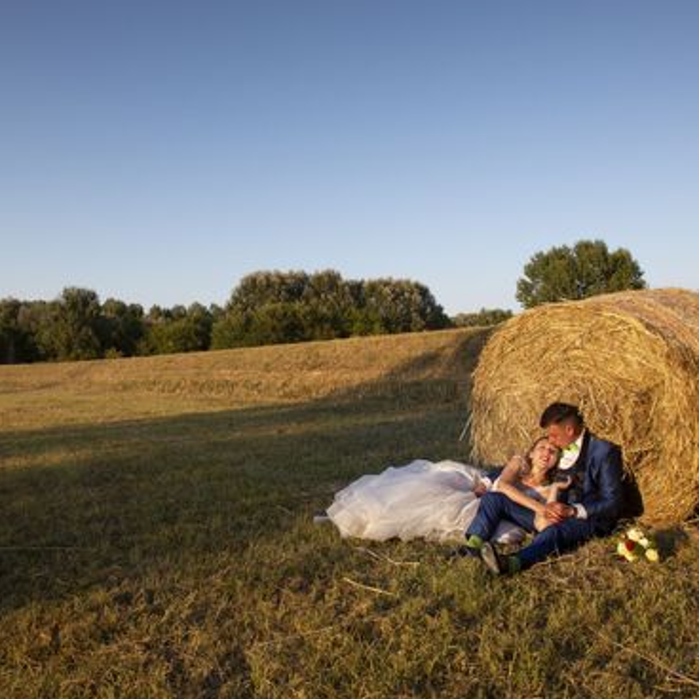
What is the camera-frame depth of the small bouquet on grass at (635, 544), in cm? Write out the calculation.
Opposite edges: (615, 548), (658, 547)
Physical span parallel to the image plane ~ 33.9 cm
Span in pixels = sqrt((658 - 615)**2 + (548 - 547)**2) = 43 px
Focal length ~ 680 px
Depth = focal length * physical span / span in pixels = 680 * 33.9 / 43 = 536.1 cm
